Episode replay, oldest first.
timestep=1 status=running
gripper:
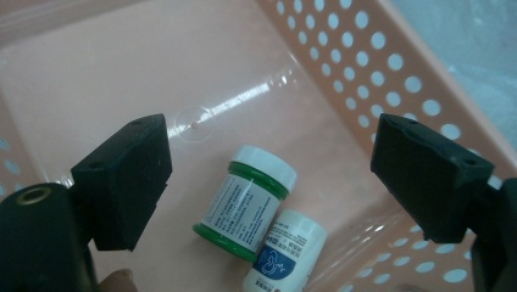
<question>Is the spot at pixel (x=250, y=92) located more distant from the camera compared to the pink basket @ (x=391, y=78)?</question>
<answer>yes</answer>
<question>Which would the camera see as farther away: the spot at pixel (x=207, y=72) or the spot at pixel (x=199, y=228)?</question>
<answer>the spot at pixel (x=207, y=72)</answer>
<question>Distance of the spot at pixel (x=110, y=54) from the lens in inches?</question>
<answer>7.4 in</answer>
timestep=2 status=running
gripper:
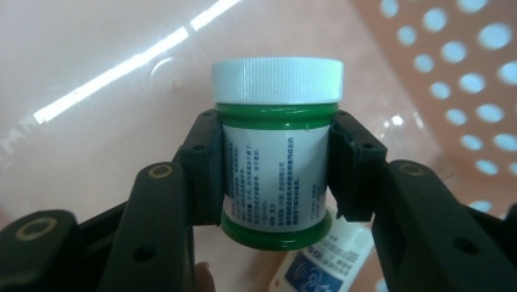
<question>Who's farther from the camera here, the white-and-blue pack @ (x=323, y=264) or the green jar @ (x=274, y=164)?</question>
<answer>the white-and-blue pack</answer>
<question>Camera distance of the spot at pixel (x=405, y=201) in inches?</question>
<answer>2.5 in</answer>
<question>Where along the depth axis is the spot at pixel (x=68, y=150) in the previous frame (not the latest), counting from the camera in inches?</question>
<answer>6.6 in</answer>
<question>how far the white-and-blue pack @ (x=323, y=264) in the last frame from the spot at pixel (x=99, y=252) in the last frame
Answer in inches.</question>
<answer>3.3 in</answer>
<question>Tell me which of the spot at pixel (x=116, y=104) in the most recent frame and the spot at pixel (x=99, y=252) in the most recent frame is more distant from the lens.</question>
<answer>the spot at pixel (x=116, y=104) in the most recent frame</answer>
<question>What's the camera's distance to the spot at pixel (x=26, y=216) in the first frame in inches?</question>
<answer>2.3 in</answer>
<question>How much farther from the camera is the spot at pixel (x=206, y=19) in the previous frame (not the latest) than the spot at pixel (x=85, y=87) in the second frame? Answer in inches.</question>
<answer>3.4 in</answer>
